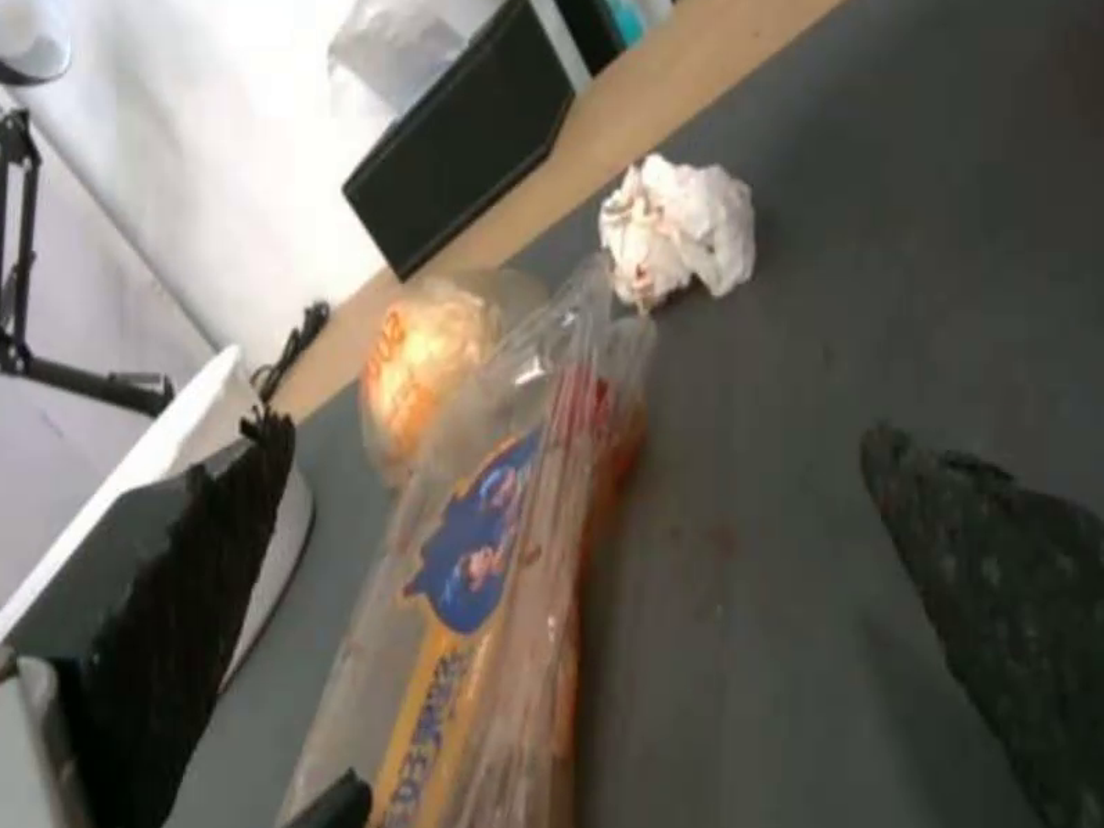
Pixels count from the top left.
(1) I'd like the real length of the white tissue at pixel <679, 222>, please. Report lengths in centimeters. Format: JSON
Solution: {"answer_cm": 6.5}
